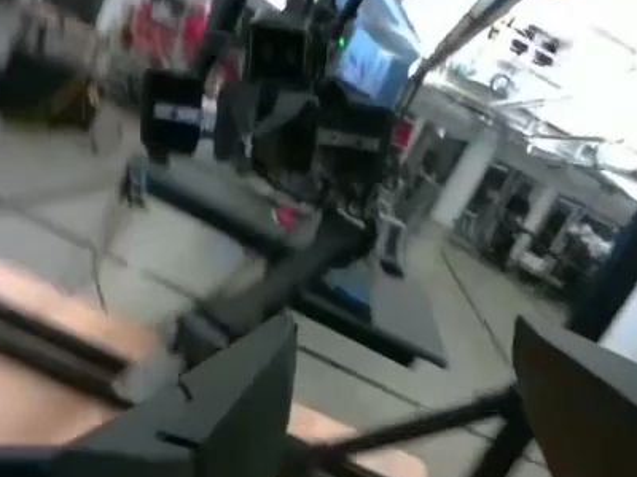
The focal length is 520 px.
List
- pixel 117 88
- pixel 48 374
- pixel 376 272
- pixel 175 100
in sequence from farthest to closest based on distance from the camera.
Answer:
pixel 117 88 → pixel 376 272 → pixel 48 374 → pixel 175 100

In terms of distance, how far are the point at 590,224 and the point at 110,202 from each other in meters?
4.061

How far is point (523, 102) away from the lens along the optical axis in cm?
452.1

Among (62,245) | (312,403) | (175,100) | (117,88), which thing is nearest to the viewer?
(175,100)

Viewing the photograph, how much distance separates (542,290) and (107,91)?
4349 millimetres

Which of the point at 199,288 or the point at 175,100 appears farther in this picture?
the point at 199,288

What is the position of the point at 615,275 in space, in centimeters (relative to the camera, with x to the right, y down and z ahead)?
(32.6, 4.1, 53.8)

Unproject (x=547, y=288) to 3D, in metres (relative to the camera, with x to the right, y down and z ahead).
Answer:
(2.233, 0.489, 4.854)

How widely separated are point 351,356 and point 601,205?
3019mm

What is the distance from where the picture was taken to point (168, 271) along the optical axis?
297.3 centimetres

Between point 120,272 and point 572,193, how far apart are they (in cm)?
390.7

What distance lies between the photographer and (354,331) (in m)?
1.042

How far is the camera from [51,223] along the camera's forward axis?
290.7 centimetres

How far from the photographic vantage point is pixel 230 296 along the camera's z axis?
0.613m

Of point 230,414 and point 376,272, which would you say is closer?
point 230,414

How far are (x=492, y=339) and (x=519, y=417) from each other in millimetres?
3811

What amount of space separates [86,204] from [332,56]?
10.575 feet

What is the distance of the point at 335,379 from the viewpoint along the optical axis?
2.772 m

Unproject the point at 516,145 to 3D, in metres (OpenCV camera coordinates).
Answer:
(1.834, -0.861, 4.633)

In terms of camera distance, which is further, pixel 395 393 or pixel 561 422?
pixel 395 393

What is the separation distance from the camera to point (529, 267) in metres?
4.860

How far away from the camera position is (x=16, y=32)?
3.965m

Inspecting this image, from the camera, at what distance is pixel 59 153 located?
392.0 cm
